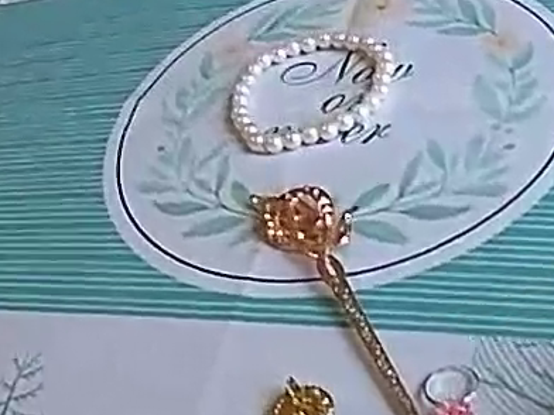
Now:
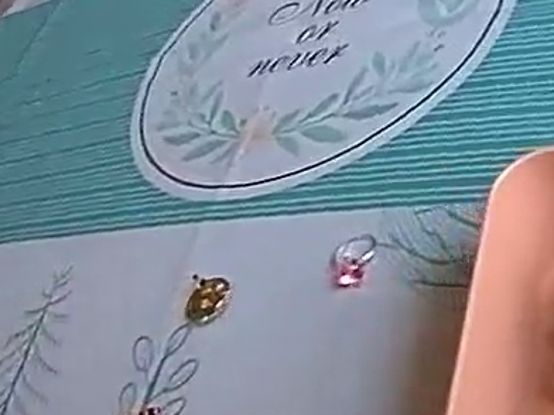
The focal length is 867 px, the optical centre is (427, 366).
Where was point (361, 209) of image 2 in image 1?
[445, 332]
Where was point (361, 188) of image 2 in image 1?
[439, 306]
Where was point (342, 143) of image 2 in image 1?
[405, 246]
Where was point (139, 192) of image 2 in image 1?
[129, 269]
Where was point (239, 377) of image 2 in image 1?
out of view
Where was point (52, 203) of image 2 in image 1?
[2, 265]
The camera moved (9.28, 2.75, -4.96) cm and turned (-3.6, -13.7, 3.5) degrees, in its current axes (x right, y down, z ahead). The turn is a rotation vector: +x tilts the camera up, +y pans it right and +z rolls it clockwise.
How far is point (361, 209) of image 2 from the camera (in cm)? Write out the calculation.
In image 1: (445, 332)
Lens distortion: small
Corrected for the turn = (445, 332) rotated by (3.6, 13.7, -3.5) degrees = (654, 267)
Shift in x = 654 - 361 = 293 px
Pixels from centre = 654 - 427 = 227 px
Depth = (focal length * move right - pixels from centre * move ahead) / shift = (867 * 9.28 - 227 * (-4.96)) / 293 = (8045.76 - (-1125.92)) / 293 = 9171.68 / 293 = 31.3 cm
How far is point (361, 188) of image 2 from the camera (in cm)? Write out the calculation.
In image 1: (439, 306)
Lens distortion: small
Corrected for the turn = (439, 306) rotated by (3.6, 13.7, -3.5) degrees = (646, 241)
Shift in x = 646 - 361 = 285 px
Pixels from centre = 646 - 427 = 219 px
Depth = (focal length * move right - pixels from centre * move ahead) / shift = (867 * 9.28 - 219 * (-4.96)) / 285 = (8045.76 - (-1086.24)) / 285 = 9132 / 285 = 32.0 cm
